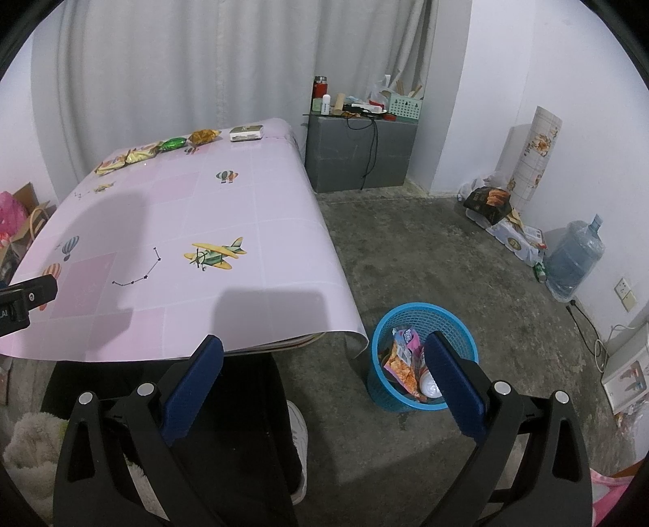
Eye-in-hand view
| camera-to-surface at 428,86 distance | 102.3 cm |
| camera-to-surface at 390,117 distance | 107.0 cm |
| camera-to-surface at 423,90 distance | 103.3 cm |
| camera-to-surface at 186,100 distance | 84.8 cm |
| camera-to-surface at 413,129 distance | 112.7 cm |
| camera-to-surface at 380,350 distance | 52.4 cm |
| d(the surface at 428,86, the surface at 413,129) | 29.7 cm |
